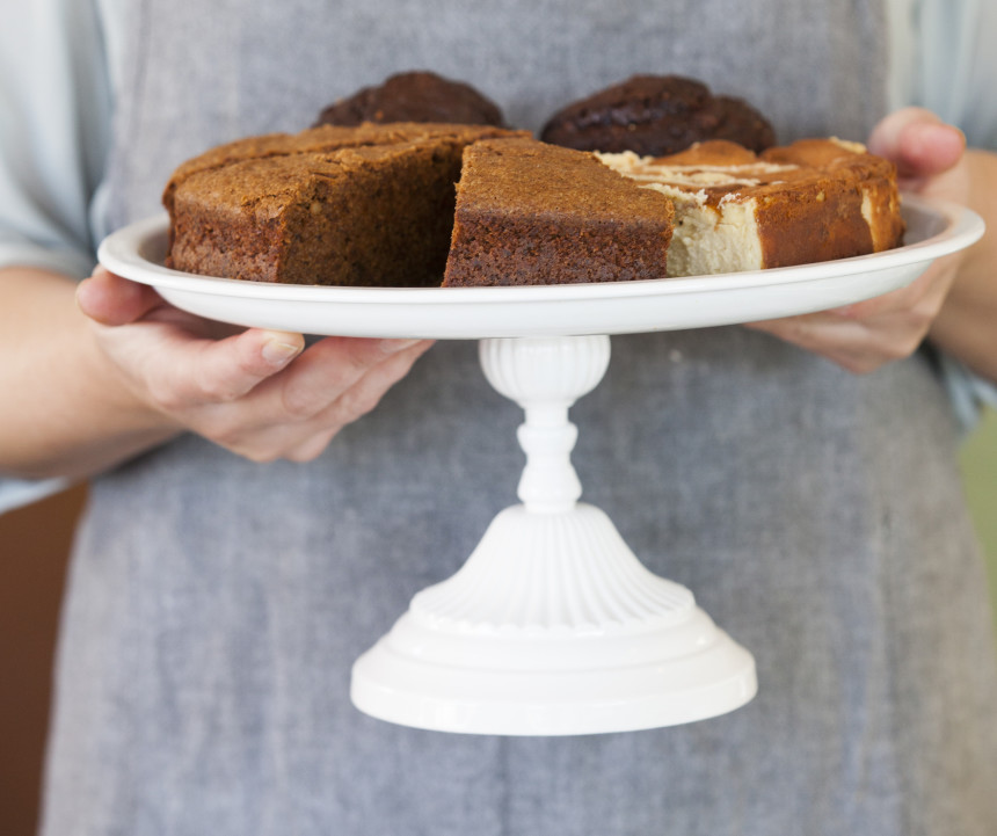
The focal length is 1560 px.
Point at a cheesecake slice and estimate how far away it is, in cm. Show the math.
Pixel: (770, 204)
Endpoints: (598, 155), (897, 206)
Span in pixels = √((897 − 598)² + (206 − 155)²) = 303 px
Physical span ≈ 11.3 cm
Depth = focal length × physical span / span in pixels = 1560 × 11.3 / 303 = 58.2 cm
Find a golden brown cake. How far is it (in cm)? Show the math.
Pixel: (320, 206)
Endpoints: (170, 224), (515, 133)
Span in pixels = √((515 − 170)² + (224 − 133)²) = 357 px
Physical span ≈ 13.9 cm
Depth = focal length × physical span / span in pixels = 1560 × 13.9 / 357 = 60.7 cm
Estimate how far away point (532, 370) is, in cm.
57.2
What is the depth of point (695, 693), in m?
0.557
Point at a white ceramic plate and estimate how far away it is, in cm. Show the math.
Pixel: (543, 302)
Endpoints: (118, 274), (981, 232)
Span in pixels = √((981 − 118)² + (274 − 232)²) = 864 px
Physical span ≈ 27.2 cm
Depth = focal length × physical span / span in pixels = 1560 × 27.2 / 864 = 49.1 cm
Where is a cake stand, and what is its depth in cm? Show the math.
Pixel: (551, 545)
Endpoints: (502, 733), (586, 288)
Span in pixels = √((586 − 502)² + (733 − 288)²) = 453 px
Physical span ≈ 16.4 cm
Depth = focal length × physical span / span in pixels = 1560 × 16.4 / 453 = 56.5 cm
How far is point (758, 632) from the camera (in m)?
0.772
